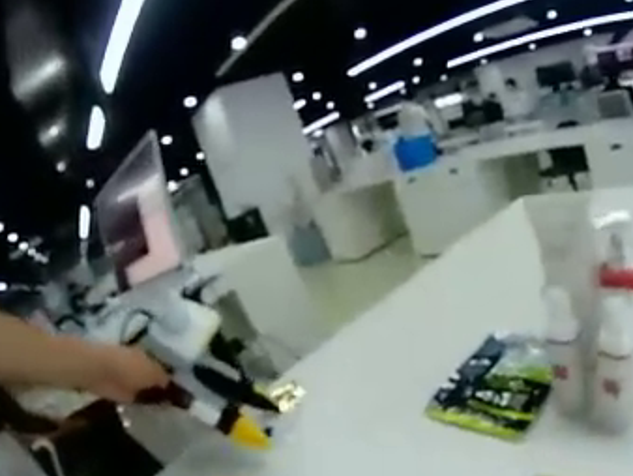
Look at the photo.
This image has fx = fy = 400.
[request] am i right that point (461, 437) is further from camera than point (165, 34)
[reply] no
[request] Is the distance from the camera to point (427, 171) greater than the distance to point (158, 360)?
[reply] yes
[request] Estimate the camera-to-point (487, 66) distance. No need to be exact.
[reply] 533 centimeters
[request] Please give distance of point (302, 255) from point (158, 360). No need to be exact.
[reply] 414 centimeters
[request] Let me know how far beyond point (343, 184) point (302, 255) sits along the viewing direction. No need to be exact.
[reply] 75 centimeters
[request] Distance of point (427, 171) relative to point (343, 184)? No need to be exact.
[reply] 116 centimeters
